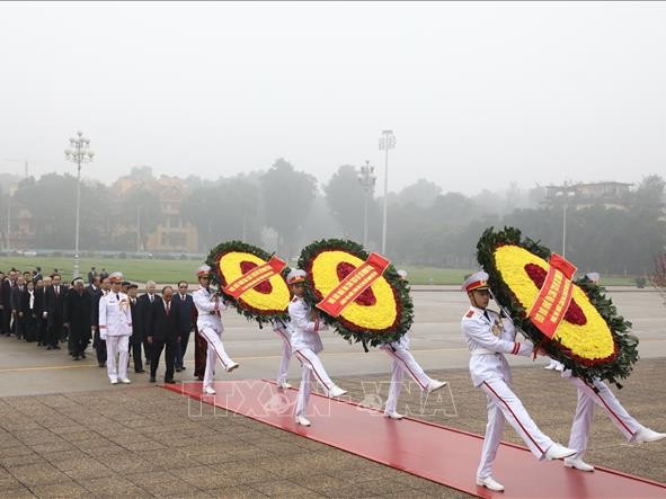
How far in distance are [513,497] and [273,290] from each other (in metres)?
5.75

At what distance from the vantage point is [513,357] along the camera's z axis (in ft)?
54.7

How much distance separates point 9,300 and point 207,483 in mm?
13340

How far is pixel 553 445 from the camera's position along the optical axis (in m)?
6.40

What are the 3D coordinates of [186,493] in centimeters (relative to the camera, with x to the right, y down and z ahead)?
(-129, 216, 640)

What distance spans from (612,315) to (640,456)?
1.96 metres

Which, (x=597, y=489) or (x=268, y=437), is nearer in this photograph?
(x=597, y=489)

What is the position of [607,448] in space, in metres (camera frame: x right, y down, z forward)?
(3.17, 2.30, 8.45)

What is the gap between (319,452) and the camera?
7.99 metres

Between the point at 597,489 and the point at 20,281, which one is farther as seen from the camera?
the point at 20,281

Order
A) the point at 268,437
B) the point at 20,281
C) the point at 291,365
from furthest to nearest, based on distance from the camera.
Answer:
the point at 20,281
the point at 291,365
the point at 268,437

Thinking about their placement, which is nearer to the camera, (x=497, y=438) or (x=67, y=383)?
(x=497, y=438)

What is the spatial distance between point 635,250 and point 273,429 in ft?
209

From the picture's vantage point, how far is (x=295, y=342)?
9610 millimetres

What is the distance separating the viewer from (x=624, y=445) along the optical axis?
8.60m

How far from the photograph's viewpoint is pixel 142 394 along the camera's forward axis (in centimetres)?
1104

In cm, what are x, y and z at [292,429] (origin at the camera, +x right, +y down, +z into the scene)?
(-51, 224, 905)

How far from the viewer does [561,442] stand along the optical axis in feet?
28.6

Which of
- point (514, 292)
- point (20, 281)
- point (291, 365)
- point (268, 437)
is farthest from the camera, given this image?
point (20, 281)

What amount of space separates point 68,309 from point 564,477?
11097mm

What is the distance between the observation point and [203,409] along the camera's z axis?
1017 centimetres

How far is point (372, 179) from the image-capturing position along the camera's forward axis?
174 feet

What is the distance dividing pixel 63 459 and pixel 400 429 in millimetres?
4022
